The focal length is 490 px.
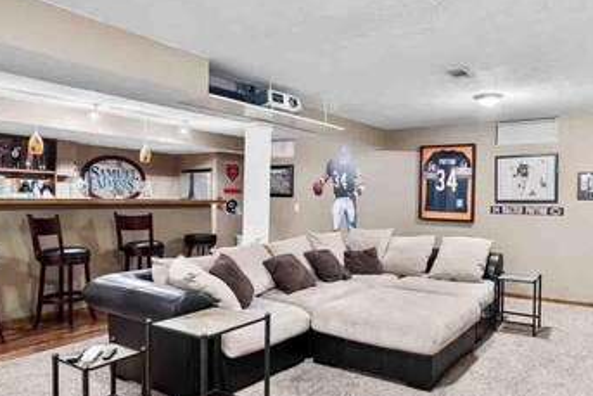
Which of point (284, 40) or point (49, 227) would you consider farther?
point (49, 227)

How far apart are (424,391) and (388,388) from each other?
24cm

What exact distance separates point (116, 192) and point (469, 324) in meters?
7.44

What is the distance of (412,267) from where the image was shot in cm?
533

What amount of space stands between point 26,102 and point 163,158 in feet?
13.2

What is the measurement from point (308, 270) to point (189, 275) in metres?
1.54

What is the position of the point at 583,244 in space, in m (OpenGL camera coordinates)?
(3.50, -0.58, -5.80)

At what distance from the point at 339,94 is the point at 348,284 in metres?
2.05

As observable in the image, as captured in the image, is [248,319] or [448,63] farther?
[448,63]

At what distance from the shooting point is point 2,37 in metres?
2.92

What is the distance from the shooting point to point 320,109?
240 inches

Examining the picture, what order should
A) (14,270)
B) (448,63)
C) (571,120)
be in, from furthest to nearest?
(571,120) > (14,270) > (448,63)

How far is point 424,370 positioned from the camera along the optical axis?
3130mm

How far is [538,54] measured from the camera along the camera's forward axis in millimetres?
3776

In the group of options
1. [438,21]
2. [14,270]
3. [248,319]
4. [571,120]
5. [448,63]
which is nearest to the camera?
[248,319]

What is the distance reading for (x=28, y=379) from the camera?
3.30 metres

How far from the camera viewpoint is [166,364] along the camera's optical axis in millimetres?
3010

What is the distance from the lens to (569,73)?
4249 millimetres

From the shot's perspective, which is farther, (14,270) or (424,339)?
(14,270)

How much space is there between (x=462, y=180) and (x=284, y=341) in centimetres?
425

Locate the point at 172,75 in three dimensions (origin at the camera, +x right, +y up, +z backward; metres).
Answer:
(-0.93, 0.91, -3.88)

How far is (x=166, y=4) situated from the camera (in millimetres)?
3065

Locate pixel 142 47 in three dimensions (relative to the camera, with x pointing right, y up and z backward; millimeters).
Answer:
(-1083, 1053, -3661)
